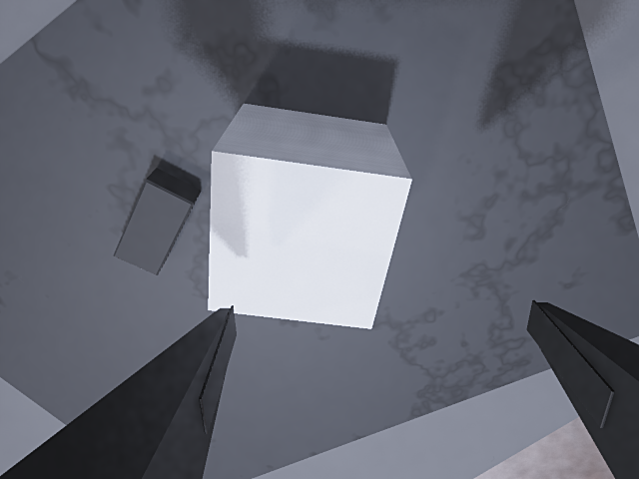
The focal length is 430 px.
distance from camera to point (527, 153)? Around 0.173 metres
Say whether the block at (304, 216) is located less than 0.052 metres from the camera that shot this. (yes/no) No
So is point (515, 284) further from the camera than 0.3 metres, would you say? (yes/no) No
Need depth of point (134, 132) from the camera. Around 0.169 metres
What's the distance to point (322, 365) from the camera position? Around 0.232 metres
